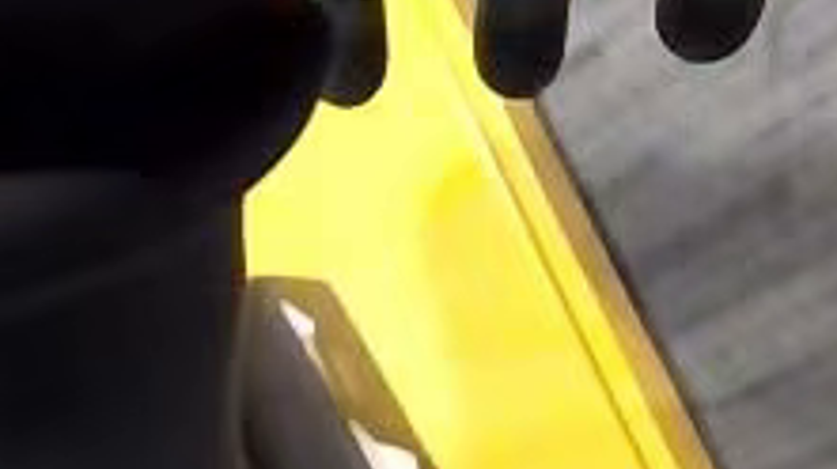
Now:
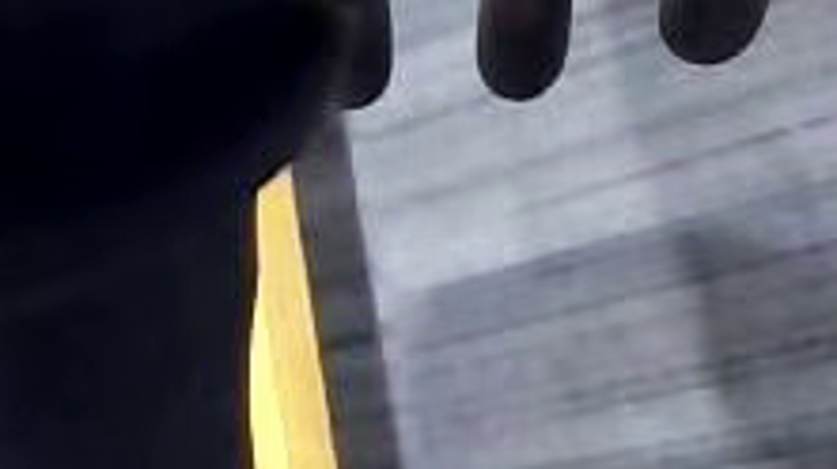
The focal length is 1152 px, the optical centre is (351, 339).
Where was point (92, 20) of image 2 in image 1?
on the gripper
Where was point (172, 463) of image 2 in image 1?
on the gripper
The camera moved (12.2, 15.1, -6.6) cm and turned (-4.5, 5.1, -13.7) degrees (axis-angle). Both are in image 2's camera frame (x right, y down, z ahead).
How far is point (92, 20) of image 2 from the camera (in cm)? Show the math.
In image 1: it moves with the camera, so can't triangulate
Depth ≈ 5.0 cm
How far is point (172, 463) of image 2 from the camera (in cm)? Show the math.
In image 1: it moves with the camera, so can't triangulate
Depth ≈ 6.2 cm
